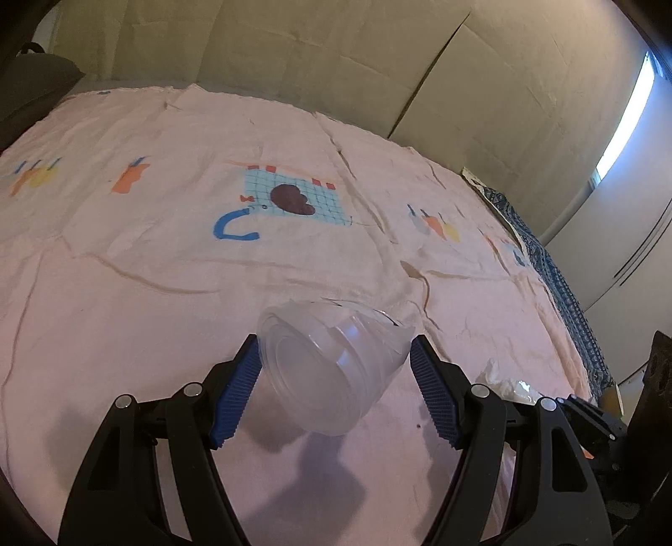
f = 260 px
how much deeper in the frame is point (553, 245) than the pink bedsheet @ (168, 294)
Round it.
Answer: Just about 102 cm.
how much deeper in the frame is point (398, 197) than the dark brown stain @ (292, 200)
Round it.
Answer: Just about 12 cm.
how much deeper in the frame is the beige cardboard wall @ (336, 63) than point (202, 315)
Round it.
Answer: Just about 36 cm.
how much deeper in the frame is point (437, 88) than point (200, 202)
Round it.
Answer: Just about 36 cm.
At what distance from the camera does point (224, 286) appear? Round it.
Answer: Approximately 16 cm.
